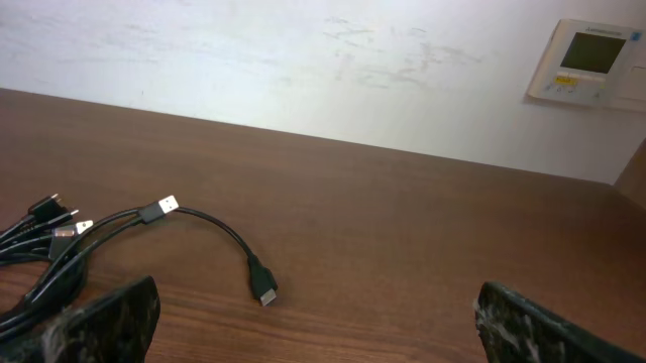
<question>How far am I from the loose plug seen at (264,287), measured at the fingertips? In mm, please.</question>
<answer>208</answer>
